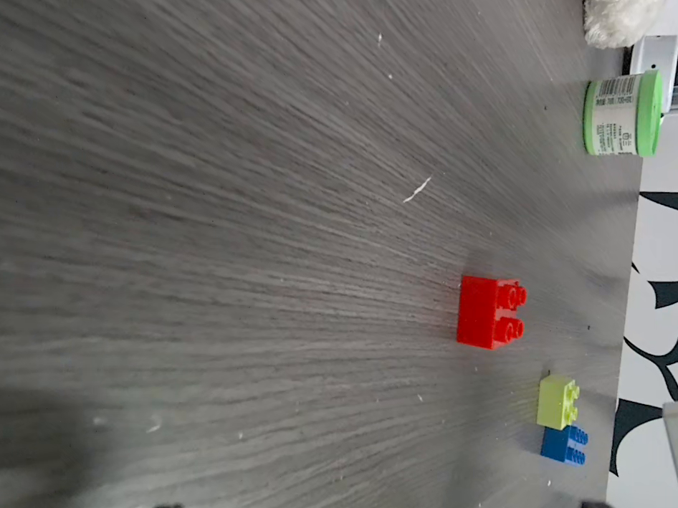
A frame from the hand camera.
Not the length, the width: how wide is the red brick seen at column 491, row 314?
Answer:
31 mm or so.
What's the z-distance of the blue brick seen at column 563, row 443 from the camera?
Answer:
Maybe 382 mm.
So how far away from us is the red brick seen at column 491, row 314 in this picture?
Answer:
It's about 231 mm away.
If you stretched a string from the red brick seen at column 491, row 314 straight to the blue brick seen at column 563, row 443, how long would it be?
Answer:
About 211 mm apart.
